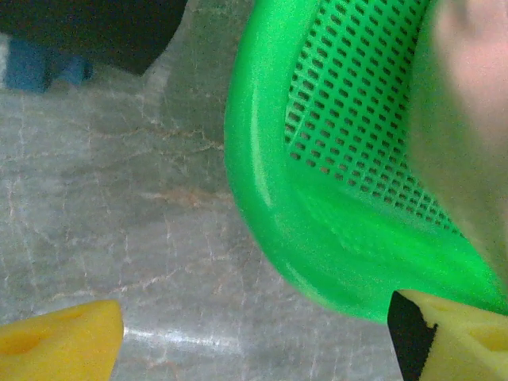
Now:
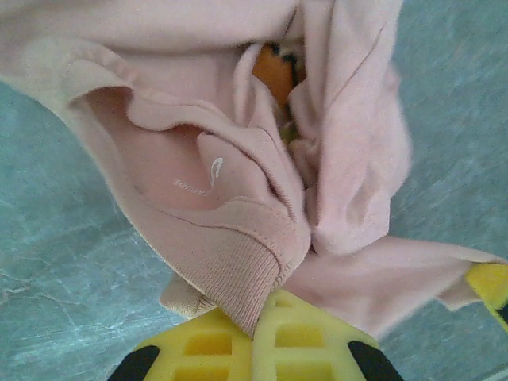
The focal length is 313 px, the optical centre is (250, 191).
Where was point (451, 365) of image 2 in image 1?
out of view
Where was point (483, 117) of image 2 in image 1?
out of view
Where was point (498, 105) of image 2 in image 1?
out of view
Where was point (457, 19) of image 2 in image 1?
out of view
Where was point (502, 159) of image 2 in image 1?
out of view
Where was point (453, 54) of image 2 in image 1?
out of view
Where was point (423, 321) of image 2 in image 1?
out of view
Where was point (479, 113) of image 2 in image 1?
out of view
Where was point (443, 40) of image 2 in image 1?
out of view
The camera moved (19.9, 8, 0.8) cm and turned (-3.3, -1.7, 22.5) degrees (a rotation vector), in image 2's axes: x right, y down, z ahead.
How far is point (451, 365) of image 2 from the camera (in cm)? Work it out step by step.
Match in image 1: out of view, so can't triangulate
Depth: about 41.6 cm
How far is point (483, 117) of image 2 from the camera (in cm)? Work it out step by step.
Match in image 1: out of view, so can't triangulate
Depth: about 38.9 cm
